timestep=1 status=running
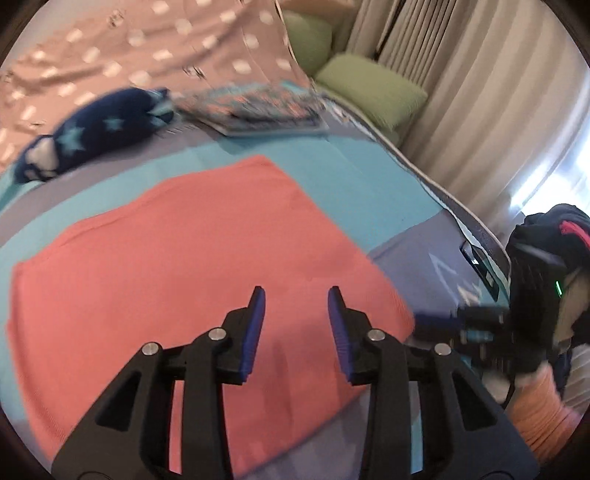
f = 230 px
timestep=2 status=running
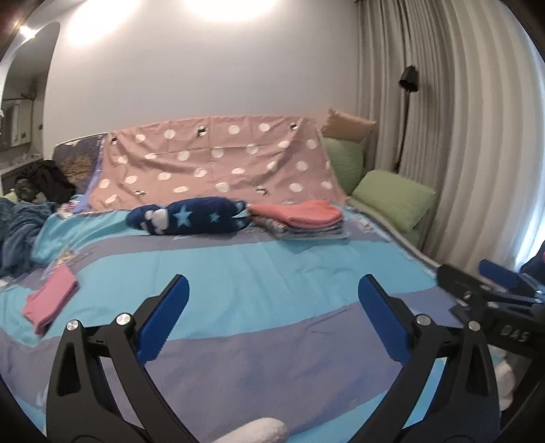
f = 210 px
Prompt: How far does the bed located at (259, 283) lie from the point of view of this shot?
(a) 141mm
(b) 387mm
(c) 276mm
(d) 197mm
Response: (b) 387mm

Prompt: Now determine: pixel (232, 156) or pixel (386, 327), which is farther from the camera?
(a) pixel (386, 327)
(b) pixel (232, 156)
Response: (b) pixel (232, 156)

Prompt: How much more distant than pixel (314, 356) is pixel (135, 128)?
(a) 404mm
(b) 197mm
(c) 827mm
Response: (c) 827mm

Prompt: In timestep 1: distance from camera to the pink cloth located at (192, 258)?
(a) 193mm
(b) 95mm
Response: (a) 193mm

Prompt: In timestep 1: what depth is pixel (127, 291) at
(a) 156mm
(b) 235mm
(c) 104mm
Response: (a) 156mm

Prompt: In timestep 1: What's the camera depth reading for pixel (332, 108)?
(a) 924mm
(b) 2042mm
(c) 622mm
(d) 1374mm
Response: (c) 622mm

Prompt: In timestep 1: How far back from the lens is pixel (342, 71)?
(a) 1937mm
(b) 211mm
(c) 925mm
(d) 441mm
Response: (c) 925mm

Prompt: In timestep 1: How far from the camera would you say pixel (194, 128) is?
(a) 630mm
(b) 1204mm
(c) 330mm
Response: (c) 330mm

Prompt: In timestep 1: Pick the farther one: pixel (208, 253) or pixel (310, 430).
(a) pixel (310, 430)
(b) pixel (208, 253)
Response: (b) pixel (208, 253)

